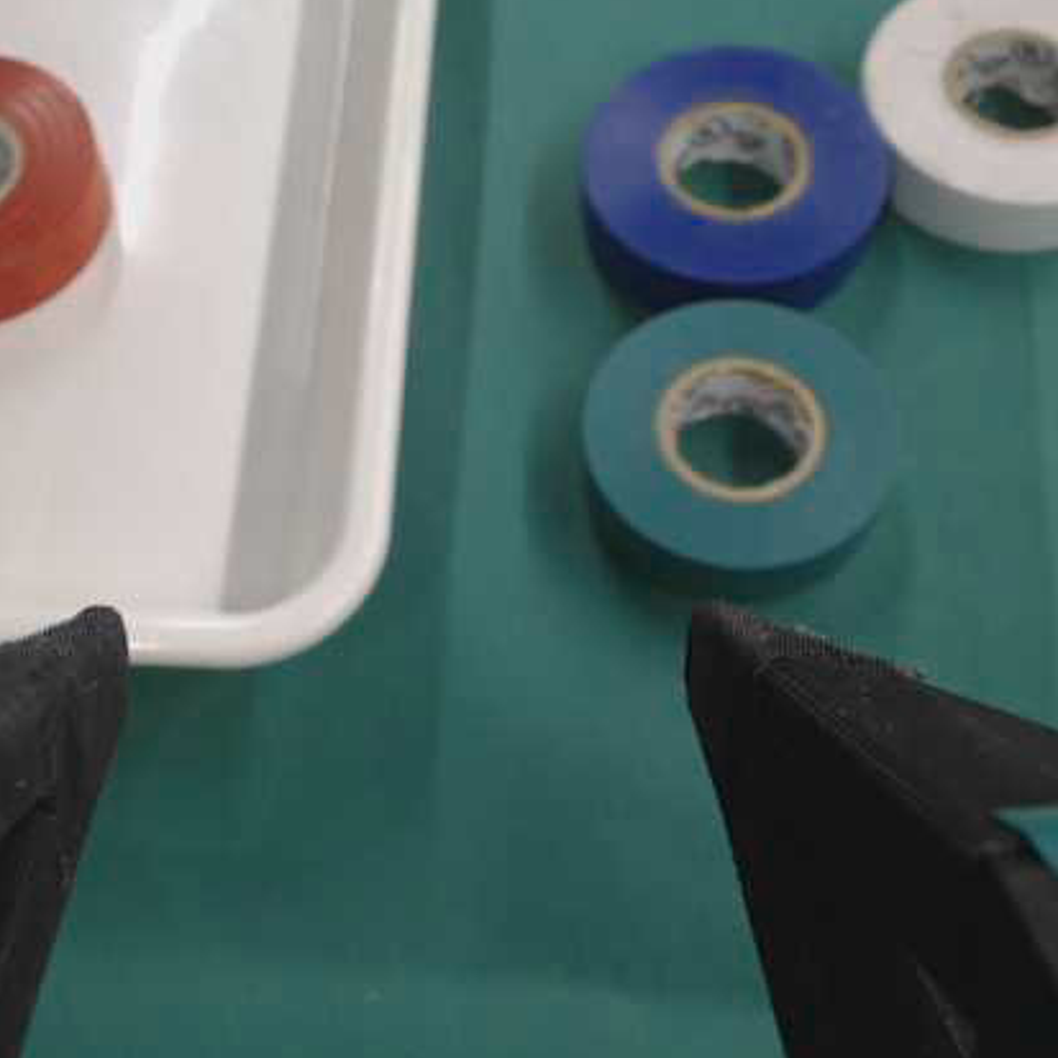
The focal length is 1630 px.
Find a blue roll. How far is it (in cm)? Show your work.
Location: (721, 106)
Edges: (585, 181), (890, 175)
Apparent size = √((890 - 585)² + (181 - 175)²) = 305 px
True size ≈ 7.5 cm
Distance = focal length · true size / apparent size = 1630 · 7.5 / 305 = 40.1 cm
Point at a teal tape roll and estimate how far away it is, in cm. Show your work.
Location: (692, 365)
Edges: (585, 439), (897, 439)
Apparent size = 897 - 585 = 312 px
True size ≈ 7.0 cm
Distance = focal length · true size / apparent size = 1630 · 7.0 / 312 = 36.6 cm
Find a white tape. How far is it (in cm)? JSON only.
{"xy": [1023, 101], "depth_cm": 43.3}
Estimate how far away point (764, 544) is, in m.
0.360
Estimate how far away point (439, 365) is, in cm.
40.7
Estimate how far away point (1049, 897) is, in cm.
9.4
